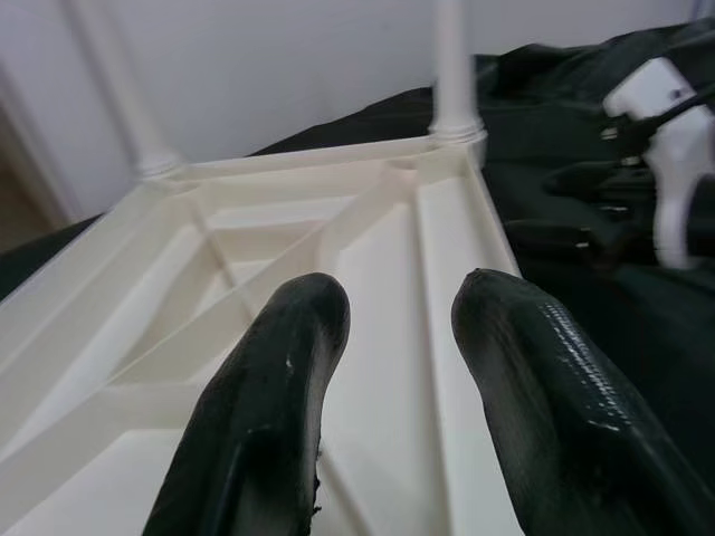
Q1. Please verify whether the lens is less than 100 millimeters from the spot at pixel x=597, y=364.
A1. Yep.

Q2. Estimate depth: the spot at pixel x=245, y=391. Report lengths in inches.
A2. 2.4 inches.

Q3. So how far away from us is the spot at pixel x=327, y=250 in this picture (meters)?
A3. 0.308 meters.

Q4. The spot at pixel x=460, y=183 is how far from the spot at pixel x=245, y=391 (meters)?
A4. 0.323 meters.

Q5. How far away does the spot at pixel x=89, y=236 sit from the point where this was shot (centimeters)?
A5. 36.4 centimeters.

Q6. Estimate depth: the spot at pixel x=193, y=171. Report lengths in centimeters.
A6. 48.5 centimeters.

